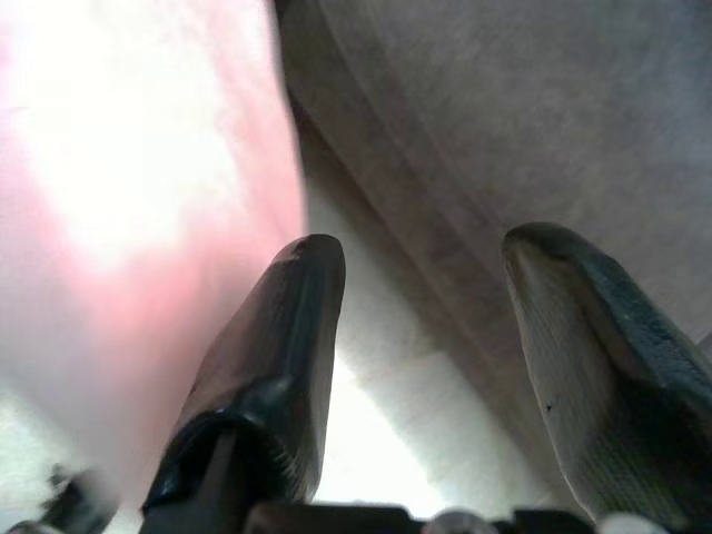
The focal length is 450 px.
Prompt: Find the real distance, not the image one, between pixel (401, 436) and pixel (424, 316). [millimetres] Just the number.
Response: 205

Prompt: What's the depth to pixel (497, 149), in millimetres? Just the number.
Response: 394

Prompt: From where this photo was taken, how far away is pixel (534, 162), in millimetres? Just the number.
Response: 390

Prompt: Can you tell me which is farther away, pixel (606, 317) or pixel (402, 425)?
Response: pixel (402, 425)

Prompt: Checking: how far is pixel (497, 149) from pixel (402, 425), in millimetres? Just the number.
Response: 505

